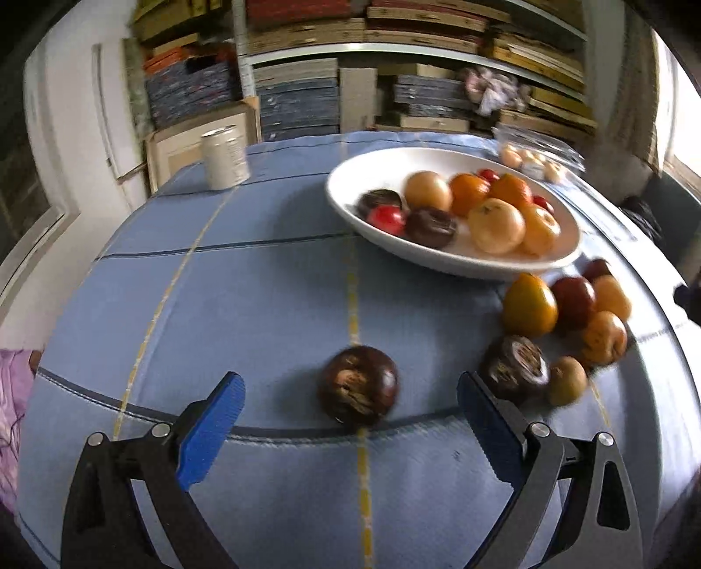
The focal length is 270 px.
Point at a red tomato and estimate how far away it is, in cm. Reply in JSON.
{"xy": [388, 218], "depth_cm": 19.2}
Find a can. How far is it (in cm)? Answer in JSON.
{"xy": [222, 145], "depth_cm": 28.7}
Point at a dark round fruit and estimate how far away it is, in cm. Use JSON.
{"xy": [359, 386], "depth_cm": 11.7}
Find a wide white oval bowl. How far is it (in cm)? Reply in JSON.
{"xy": [388, 168], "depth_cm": 30.0}
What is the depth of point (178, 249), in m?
0.236
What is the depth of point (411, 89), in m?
0.966
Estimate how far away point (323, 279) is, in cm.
19.6
